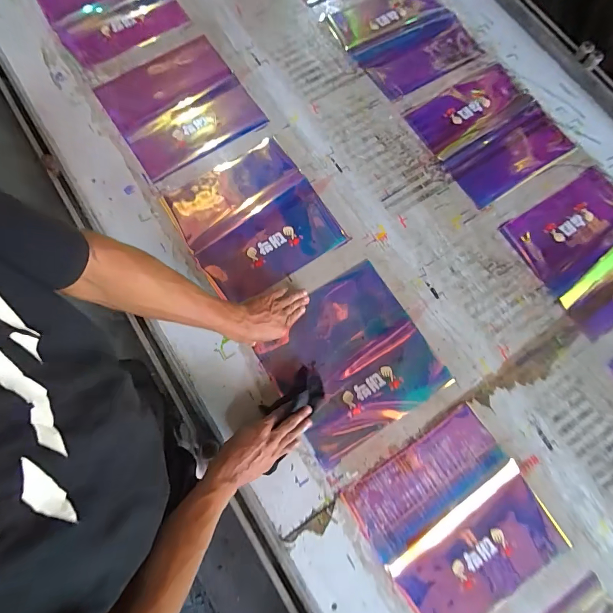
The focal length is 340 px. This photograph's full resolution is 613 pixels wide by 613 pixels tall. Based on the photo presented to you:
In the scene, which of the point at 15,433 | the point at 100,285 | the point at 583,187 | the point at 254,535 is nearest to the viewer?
the point at 15,433

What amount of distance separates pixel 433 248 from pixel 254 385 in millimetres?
470

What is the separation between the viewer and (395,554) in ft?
1.915

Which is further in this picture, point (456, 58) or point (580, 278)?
point (456, 58)

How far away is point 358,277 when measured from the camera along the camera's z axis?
0.700 meters

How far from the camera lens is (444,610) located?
574mm

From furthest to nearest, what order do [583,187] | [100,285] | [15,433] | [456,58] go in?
[456,58]
[583,187]
[100,285]
[15,433]

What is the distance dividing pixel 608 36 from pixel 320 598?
1.867 meters

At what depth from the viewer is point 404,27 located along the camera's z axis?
83.9 centimetres

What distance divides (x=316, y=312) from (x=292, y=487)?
332 mm

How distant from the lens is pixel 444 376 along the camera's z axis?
2.153 ft

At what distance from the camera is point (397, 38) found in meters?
0.835

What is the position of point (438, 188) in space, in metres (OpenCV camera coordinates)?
(0.296, -0.263, 0.749)

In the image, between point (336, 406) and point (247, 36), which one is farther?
point (247, 36)

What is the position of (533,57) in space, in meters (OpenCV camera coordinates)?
(0.564, -0.619, 0.832)

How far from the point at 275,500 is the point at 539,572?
19.14 inches

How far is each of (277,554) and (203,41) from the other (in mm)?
1119

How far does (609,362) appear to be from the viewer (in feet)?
2.171

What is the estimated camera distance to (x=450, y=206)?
74.1 cm

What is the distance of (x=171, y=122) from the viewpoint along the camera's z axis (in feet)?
2.544

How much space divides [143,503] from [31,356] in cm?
19.0

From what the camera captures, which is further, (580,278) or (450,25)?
(450,25)

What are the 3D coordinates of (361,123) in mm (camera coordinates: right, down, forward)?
(128, -426, 779)
